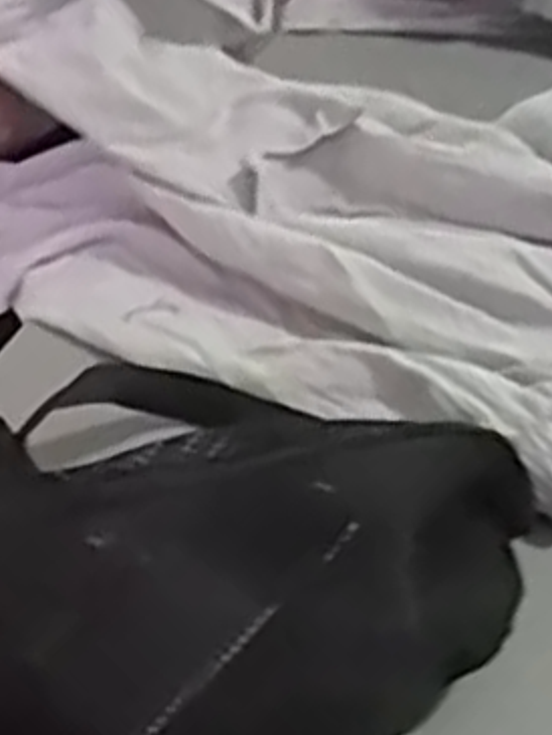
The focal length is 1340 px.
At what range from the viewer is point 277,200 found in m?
0.737

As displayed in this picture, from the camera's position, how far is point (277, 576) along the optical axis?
465mm

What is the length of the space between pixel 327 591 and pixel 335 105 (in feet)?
1.213

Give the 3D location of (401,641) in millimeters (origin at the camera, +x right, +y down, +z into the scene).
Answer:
(43, 92, 449)

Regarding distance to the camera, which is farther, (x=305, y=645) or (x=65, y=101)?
(x=65, y=101)

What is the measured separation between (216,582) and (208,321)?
249 mm

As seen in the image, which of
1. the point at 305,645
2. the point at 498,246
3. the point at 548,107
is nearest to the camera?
the point at 305,645

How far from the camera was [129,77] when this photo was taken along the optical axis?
74.9 centimetres

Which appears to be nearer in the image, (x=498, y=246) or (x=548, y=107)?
(x=498, y=246)

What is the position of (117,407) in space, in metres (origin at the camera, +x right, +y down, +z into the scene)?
(-0.071, 0.018, 0.600)

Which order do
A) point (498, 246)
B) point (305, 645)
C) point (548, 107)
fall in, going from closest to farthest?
point (305, 645) → point (498, 246) → point (548, 107)

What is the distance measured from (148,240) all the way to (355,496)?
0.325 metres

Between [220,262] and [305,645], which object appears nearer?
[305,645]

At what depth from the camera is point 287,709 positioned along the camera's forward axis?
17.45 inches

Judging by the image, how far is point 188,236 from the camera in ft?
2.381

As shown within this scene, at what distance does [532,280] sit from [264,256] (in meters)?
0.134

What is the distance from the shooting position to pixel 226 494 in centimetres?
47.8

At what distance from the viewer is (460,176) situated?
2.409ft

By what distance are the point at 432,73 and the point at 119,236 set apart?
0.372 meters

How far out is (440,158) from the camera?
743 mm

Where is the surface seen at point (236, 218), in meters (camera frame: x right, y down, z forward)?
(-0.021, -0.076, 0.705)

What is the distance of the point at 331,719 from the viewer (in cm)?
44.0

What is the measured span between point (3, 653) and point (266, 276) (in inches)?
11.96
